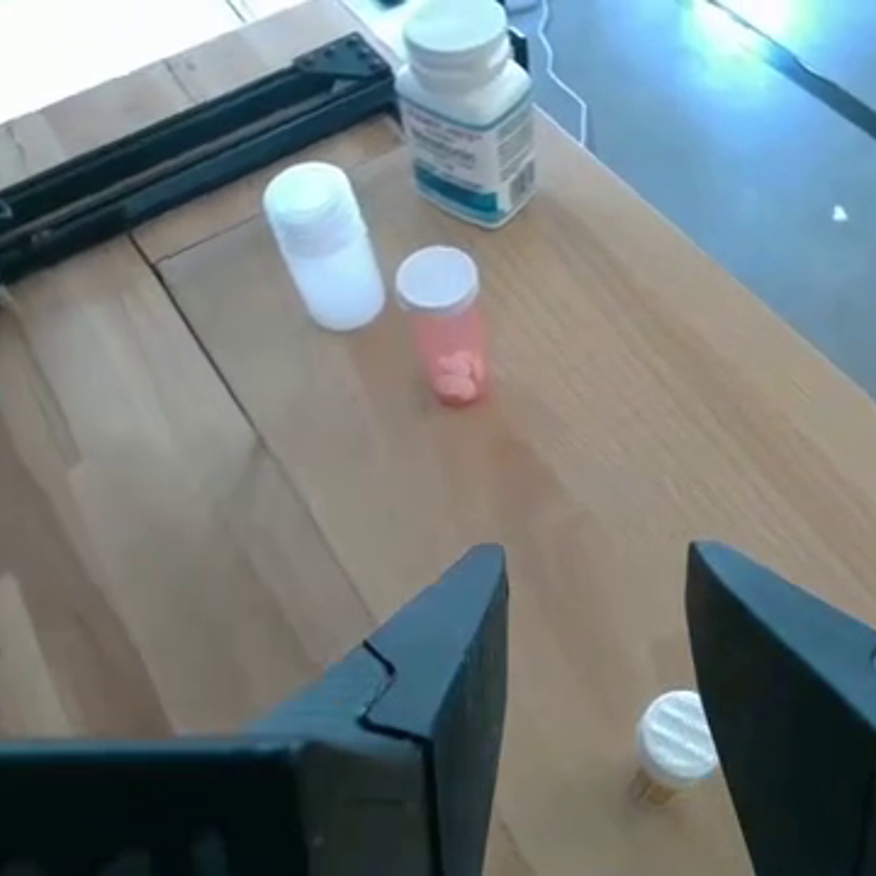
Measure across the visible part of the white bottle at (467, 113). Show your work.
Real size ≈ 5.2 cm
Edge pixels: (401, 118), (530, 110)
Size in pixels = √((530 - 401)² + (118 - 110)²) = 129 px
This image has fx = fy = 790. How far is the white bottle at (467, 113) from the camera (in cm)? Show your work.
Distance = focal length · real size / size in pixels = 790 · 5.2 / 129 = 31.8 cm
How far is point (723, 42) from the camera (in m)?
2.069
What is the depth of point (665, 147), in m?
1.865
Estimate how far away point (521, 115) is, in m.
0.318
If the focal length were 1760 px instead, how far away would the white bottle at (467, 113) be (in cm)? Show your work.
Distance = focal length · real size / size in pixels = 1760 · 5.2 / 129 = 70.9 cm
